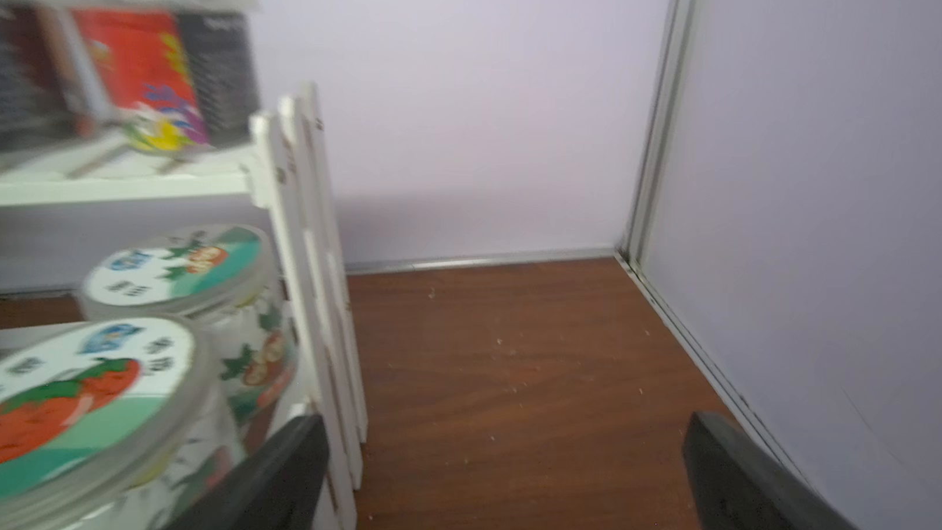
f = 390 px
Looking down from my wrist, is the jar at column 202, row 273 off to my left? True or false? True
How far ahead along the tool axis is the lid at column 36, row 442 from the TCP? 2.2 centimeters
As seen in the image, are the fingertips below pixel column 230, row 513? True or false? False
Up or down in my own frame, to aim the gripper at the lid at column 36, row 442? Down
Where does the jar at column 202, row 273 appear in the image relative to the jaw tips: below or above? Above
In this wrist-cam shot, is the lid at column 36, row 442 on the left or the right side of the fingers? Left
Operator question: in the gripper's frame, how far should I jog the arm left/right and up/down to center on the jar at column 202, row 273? 16.8 centimeters left, 3.6 centimeters down
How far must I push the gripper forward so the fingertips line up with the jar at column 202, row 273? 11.9 centimeters
